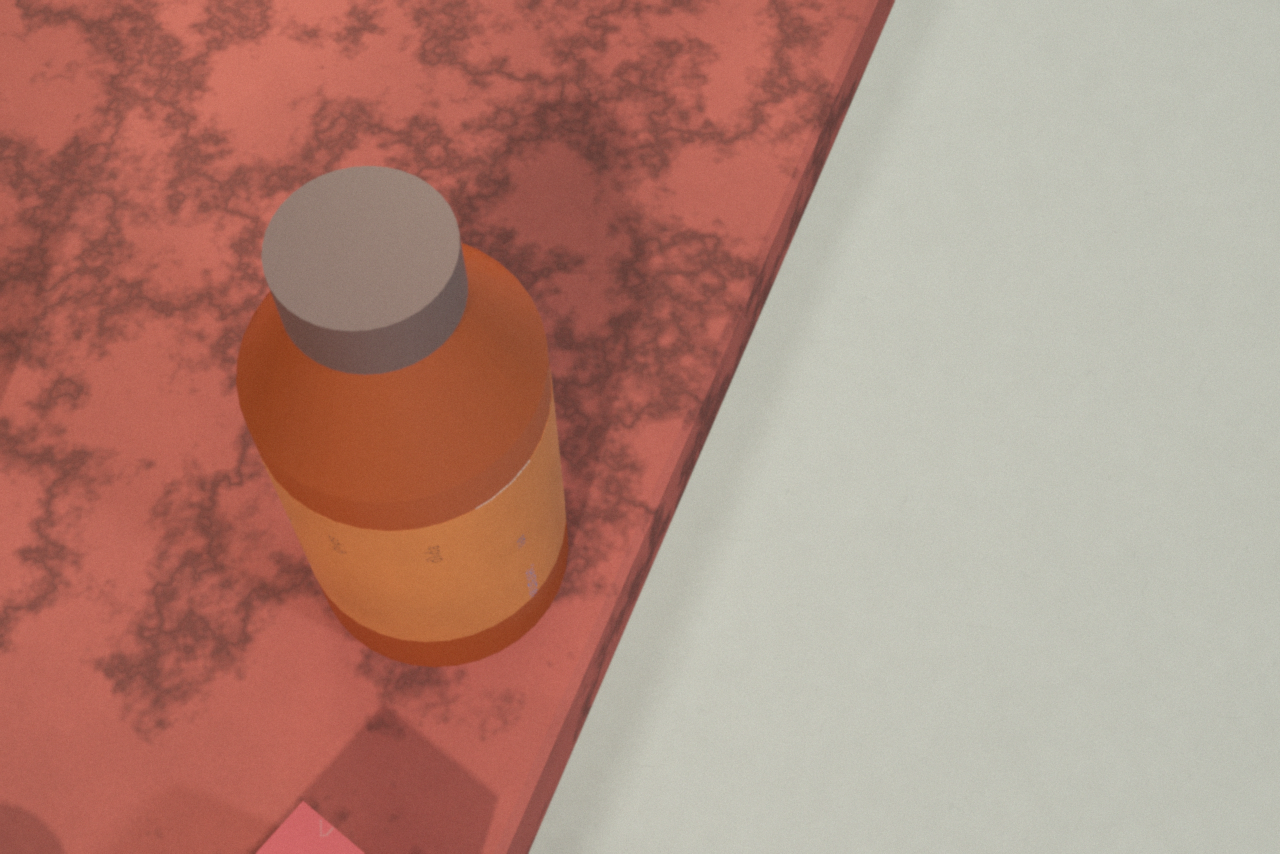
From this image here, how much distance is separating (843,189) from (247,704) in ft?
3.69

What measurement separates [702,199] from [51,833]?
0.651ft

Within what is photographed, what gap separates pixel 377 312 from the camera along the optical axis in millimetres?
248

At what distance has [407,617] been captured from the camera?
31.7 centimetres

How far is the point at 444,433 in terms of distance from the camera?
0.27m

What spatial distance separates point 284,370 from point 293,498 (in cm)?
2.8

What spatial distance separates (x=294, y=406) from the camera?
26.7 centimetres

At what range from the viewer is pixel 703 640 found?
1.22 metres

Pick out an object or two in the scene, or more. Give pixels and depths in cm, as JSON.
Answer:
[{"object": "bottle", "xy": [406, 419], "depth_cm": 26.4}]

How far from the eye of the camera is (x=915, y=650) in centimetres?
121.4

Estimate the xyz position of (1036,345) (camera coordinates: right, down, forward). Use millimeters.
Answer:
(316, -65, 1332)

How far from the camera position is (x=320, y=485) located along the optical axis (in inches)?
10.71

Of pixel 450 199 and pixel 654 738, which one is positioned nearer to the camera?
pixel 450 199

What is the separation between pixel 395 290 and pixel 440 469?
3.5 centimetres

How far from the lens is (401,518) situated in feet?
0.91

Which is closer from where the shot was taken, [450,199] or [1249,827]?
[450,199]

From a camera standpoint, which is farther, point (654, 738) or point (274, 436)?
point (654, 738)

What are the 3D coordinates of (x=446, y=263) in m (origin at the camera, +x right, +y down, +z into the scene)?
(-0.029, -0.025, 0.252)
